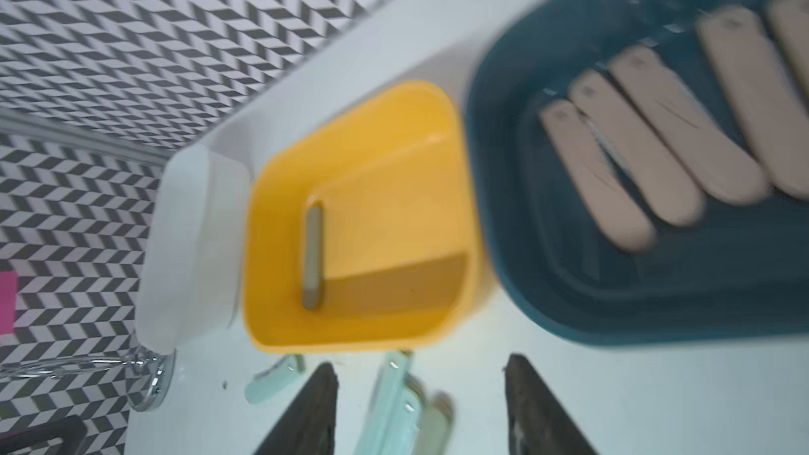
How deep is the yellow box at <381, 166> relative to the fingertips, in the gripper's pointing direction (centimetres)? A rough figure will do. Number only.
22

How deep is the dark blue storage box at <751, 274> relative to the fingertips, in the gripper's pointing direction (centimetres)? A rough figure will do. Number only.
6

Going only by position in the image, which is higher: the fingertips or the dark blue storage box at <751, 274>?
the dark blue storage box at <751, 274>

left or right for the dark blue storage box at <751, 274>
right

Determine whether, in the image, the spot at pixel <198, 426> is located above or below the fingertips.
below

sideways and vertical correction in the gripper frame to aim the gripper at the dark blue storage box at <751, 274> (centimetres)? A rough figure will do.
right by 17, then down by 2

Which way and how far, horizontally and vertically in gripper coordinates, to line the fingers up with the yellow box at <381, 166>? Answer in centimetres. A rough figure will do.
left by 1, then down by 4

